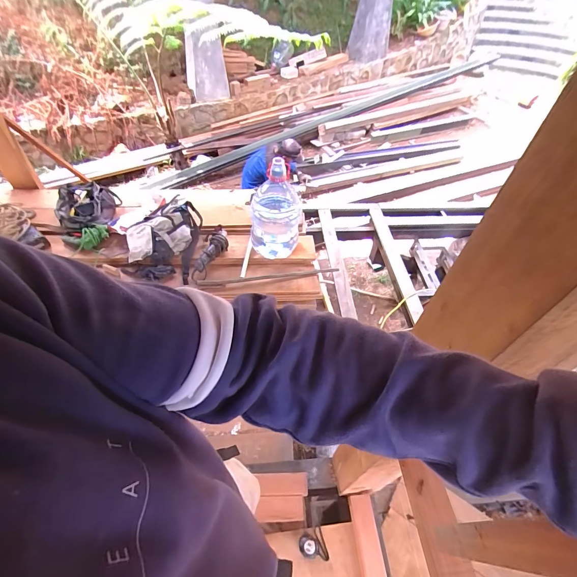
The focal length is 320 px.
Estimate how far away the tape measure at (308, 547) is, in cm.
105.1
